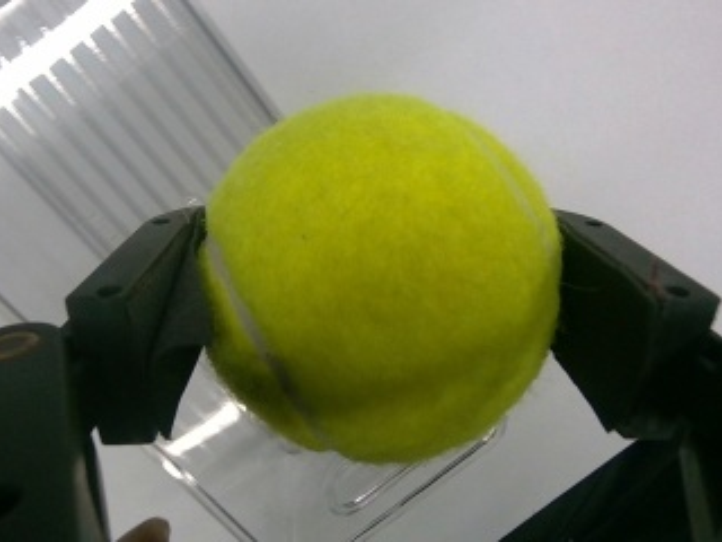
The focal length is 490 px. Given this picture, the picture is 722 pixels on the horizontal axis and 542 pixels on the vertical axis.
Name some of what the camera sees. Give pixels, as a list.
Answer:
- yellow tennis ball [382, 276]
- clear plastic tray [5, 125]

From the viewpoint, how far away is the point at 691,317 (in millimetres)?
70

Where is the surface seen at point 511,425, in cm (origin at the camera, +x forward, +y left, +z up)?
(26.1, -7.9, -8.2)

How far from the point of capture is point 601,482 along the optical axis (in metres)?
0.281

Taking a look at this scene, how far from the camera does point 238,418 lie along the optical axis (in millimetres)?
234

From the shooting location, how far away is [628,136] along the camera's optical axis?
0.765 ft

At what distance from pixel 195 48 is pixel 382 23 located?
0.253 ft

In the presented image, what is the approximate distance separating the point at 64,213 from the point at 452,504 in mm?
240

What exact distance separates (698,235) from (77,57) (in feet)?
0.974

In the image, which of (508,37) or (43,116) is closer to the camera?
(43,116)

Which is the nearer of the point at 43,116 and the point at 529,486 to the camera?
the point at 43,116

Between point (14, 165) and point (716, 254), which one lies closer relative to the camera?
point (14, 165)

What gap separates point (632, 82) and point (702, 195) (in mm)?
70

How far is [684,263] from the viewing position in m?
0.255

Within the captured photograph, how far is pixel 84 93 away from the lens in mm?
190

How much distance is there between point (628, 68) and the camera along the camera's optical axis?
0.739 feet

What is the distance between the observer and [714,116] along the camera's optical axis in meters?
0.238

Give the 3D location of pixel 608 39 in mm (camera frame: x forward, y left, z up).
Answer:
(220, -110, 103)
